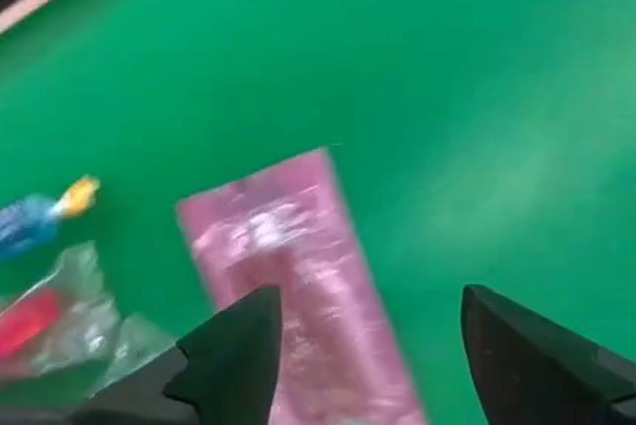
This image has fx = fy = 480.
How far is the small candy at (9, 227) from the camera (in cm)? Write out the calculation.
Real size ~ 1.6 cm
Endpoints: (3, 208), (19, 253)
Apparent size = sqrt((19 - 3)**2 + (253 - 208)**2) = 48 px
Distance from the camera = focal length * real size / apparent size = 480 * 1.6 / 48 = 16.0 cm
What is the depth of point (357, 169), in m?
0.169
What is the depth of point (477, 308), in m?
0.095
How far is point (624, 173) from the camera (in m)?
0.171
